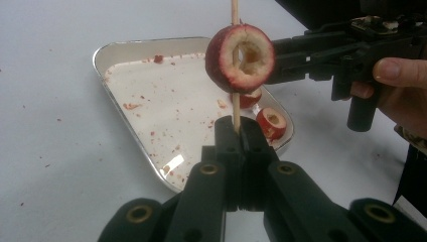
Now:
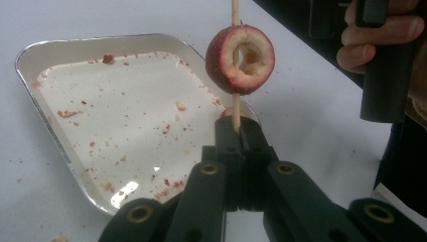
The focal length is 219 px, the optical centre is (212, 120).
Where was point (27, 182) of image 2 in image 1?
[106, 161]
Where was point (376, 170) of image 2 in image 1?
[399, 177]
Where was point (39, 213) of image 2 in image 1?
[118, 187]
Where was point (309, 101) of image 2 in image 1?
[335, 104]
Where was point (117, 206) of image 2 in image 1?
[176, 187]
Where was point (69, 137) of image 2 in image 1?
[134, 126]
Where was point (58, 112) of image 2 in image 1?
[124, 104]
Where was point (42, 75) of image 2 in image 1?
[108, 71]
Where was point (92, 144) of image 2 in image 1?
[152, 134]
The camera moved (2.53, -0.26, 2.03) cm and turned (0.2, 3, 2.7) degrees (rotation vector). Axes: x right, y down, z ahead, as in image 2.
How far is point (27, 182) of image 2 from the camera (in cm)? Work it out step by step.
In image 1: (106, 161)
Lens distortion: small
Corrected for the turn = (106, 161) rotated by (-0.2, -3, -2.7) degrees = (94, 168)
Parallax in x = 94 - 27 = 67 px
Pixels from centre = 94 - 212 = -118 px
Depth = (focal length * move right - pixels from centre * move ahead) / parallax = (219 * 2.53 - (-118) * 2.03) / 67 = (554.07 - (-239.54)) / 67 = 793.61 / 67 = 11.8 cm
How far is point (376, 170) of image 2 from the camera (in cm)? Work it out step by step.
In image 1: (399, 177)
Lens distortion: small
Corrected for the turn = (399, 177) rotated by (-0.2, -3, -2.7) degrees = (382, 167)
Parallax in x = 382 - 376 = 6 px, too small to triangulate
Estimated depth ≈ 26.8 cm
